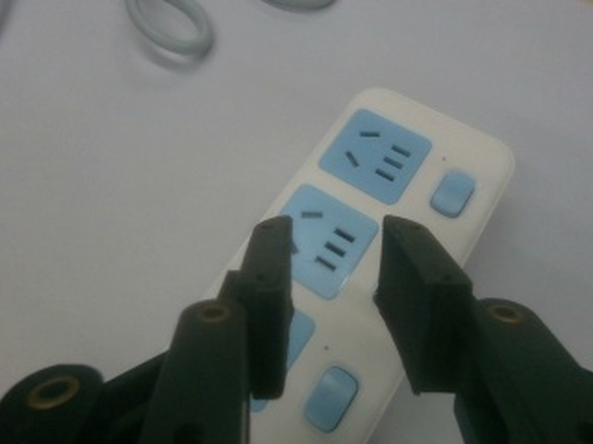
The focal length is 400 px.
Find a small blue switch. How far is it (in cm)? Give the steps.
Position in the image: (453, 193)
Opposite edges: (438, 185), (468, 200)
Apparent size = √((468 - 438)² + (200 - 185)²) = 34 px
Physical size ≈ 1.2 cm
Distance = focal length · physical size / apparent size = 400 · 1.2 / 34 = 14.1 cm
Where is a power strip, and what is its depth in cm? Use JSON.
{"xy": [401, 161], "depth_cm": 15.4}
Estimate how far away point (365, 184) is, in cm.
15.1
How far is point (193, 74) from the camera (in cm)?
21.6
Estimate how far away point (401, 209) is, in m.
0.147
